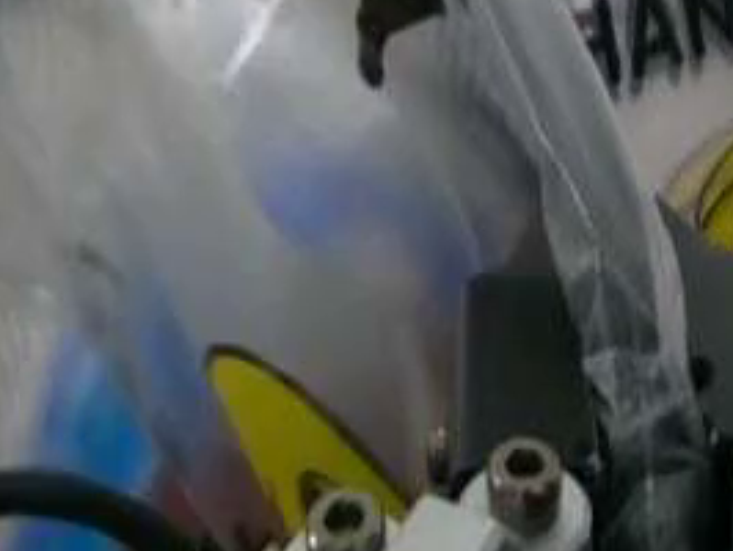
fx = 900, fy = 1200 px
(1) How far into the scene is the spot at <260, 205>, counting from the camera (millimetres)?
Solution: 178 millimeters
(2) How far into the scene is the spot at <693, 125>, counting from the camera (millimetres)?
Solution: 378 millimeters
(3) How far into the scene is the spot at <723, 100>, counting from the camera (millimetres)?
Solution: 376 millimeters
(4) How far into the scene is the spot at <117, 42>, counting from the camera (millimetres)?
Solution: 184 millimeters
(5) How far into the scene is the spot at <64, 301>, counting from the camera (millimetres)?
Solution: 203 millimeters
